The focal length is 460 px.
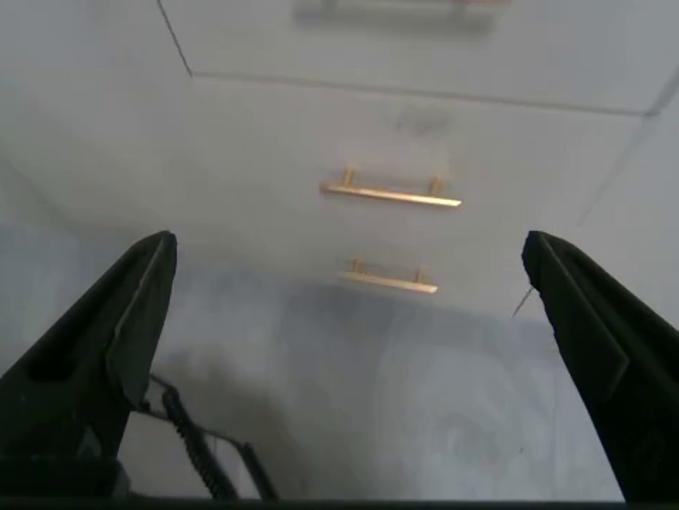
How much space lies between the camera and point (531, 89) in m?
0.406

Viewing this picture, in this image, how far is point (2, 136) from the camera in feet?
2.175

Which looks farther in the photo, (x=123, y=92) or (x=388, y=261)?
(x=388, y=261)

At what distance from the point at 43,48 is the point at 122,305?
517mm

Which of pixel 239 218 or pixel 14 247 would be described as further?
pixel 14 247

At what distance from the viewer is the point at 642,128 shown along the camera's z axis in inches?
16.54

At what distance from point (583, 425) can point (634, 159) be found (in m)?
0.507

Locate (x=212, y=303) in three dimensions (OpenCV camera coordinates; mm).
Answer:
(-250, 96, 899)

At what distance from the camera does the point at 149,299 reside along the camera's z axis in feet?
0.336

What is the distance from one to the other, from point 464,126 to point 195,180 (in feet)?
1.228

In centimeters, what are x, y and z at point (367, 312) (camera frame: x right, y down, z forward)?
(5.0, 10.7, 87.2)

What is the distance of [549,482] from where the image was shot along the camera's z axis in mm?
756

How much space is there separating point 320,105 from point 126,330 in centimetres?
41.2

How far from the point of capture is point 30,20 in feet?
1.442

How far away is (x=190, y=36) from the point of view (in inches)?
16.35

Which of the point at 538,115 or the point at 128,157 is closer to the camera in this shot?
the point at 538,115

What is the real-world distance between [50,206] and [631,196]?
0.943m

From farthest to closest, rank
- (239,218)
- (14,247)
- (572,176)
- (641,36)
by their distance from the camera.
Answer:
(14,247), (239,218), (572,176), (641,36)

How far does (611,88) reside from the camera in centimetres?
39.1

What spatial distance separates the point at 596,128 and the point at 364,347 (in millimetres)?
539

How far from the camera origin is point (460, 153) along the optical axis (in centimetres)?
49.5

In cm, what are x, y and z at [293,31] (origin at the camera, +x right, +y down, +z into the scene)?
(-4.0, -19.1, 39.4)

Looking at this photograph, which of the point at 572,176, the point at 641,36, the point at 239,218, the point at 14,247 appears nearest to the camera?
the point at 641,36
